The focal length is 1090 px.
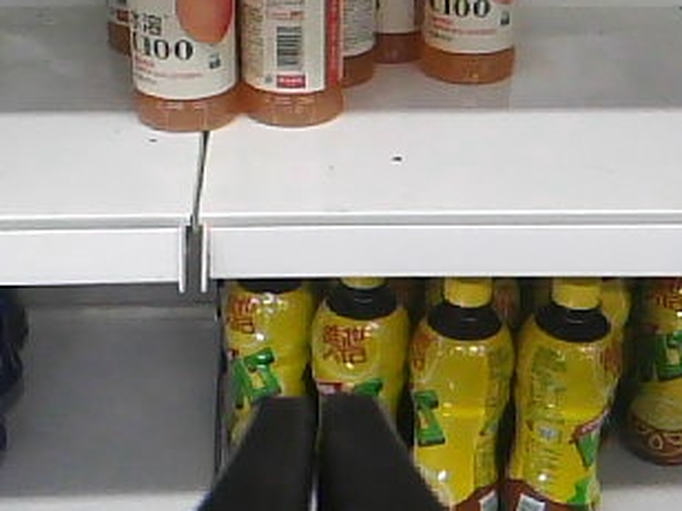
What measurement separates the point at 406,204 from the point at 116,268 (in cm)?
15.5

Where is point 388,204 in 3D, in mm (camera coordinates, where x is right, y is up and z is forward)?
(25, 27, 580)

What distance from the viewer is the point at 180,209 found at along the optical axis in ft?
1.882

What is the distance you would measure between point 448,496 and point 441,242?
243mm

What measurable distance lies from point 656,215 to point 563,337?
0.466 feet

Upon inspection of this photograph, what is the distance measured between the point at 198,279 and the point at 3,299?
1.155 ft

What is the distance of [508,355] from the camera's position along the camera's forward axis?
705 millimetres

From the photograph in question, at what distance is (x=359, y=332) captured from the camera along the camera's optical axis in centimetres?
71.3

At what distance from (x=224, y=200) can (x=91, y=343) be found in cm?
42.8

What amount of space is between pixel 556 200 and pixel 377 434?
1.623 feet

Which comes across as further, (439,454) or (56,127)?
(439,454)

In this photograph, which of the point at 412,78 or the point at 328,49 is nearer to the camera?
the point at 328,49

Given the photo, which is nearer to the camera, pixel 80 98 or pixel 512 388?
pixel 80 98

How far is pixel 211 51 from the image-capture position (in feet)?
2.064

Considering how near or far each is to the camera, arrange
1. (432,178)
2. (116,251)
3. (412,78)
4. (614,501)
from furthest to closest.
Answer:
(614,501) → (412,78) → (432,178) → (116,251)

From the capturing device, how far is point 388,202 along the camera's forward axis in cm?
58.2

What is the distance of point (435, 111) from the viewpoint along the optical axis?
68.7 cm

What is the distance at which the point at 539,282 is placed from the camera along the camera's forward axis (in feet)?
2.365

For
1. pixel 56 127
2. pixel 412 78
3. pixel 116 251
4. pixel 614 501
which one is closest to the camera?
pixel 116 251

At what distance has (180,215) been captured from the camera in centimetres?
56.8

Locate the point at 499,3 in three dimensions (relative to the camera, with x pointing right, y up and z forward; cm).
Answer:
(10.1, 16.2, 70.0)

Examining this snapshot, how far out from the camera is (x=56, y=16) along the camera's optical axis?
82.0 cm

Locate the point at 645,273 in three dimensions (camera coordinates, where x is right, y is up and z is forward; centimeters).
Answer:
(16.0, -0.9, 58.2)
